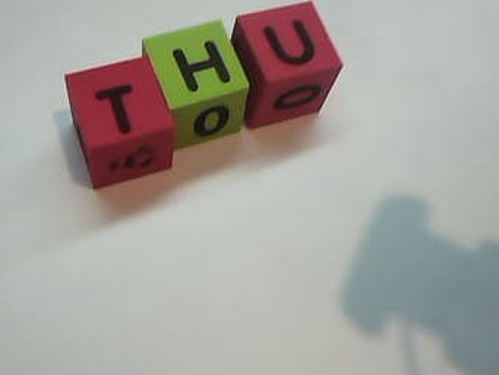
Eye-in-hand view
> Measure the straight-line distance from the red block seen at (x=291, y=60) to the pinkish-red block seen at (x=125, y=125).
The red block seen at (x=291, y=60) and the pinkish-red block seen at (x=125, y=125) sit about 10.6 cm from each other.
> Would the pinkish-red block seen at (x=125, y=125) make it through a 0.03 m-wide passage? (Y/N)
N
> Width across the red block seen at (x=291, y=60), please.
The physical width of the red block seen at (x=291, y=60) comes out to 5.5 cm.
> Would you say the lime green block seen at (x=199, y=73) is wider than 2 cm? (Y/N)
Y
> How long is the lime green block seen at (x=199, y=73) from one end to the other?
The length of the lime green block seen at (x=199, y=73) is about 6.9 cm.
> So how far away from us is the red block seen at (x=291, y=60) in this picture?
From the lens, the red block seen at (x=291, y=60) is about 39.0 cm away.
